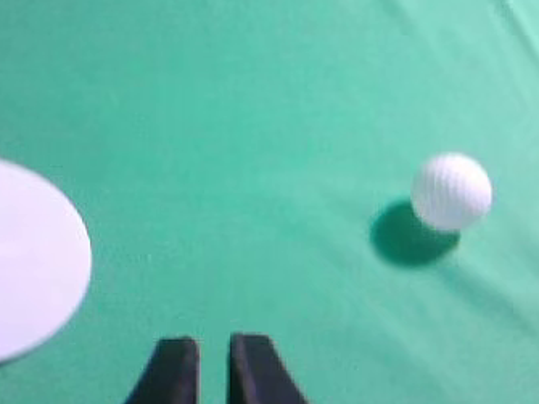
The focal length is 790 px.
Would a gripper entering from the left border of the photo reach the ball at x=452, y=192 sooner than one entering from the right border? no
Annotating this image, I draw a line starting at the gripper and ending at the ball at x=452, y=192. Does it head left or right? right
